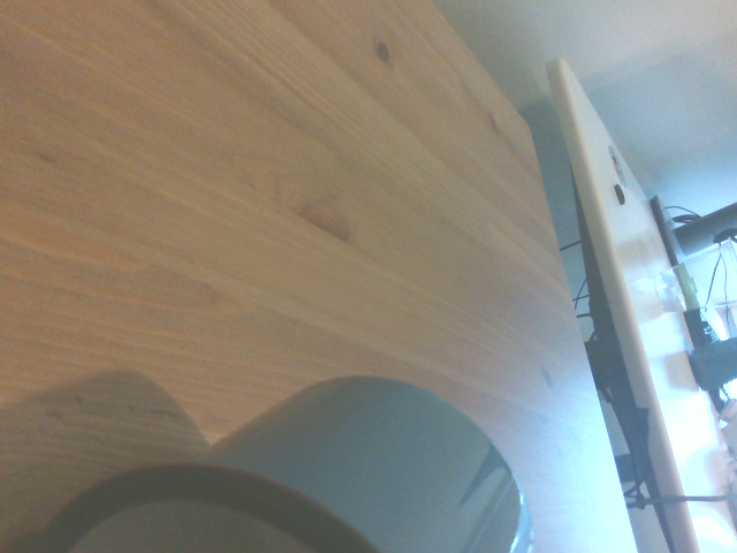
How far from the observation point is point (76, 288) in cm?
17.7

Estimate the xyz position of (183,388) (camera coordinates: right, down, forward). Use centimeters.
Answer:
(-5.1, 2.9, 19.6)

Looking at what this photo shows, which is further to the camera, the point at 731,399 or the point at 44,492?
the point at 731,399

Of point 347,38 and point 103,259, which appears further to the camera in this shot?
point 347,38

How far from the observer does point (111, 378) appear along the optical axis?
0.580 ft

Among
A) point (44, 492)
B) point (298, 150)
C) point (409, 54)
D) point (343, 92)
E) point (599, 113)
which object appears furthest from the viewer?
point (599, 113)

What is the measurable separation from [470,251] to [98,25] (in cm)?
27.2

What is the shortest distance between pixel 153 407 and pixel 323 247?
11.7cm

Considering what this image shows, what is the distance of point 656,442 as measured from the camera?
726 millimetres

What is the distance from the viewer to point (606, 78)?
1.09 metres

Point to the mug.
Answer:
[380, 472]

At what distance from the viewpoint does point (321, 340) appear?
262mm

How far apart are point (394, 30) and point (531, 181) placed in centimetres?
23.3

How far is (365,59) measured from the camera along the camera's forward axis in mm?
389

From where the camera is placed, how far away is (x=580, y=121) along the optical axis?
90.6cm

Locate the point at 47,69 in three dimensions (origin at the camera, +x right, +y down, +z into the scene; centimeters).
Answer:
(-8.6, -5.9, 19.1)

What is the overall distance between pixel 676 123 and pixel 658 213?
0.16m

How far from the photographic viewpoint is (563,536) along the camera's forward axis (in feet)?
1.35
